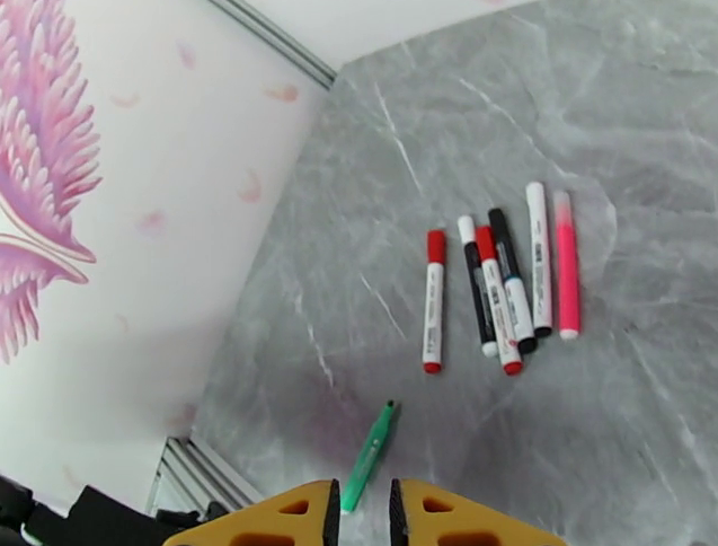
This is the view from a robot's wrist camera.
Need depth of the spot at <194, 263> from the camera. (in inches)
It's about 29.8 inches away.

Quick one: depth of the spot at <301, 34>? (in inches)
Close to 31.1 inches.

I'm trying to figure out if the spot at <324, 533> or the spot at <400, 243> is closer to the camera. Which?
The spot at <324, 533>, I think.

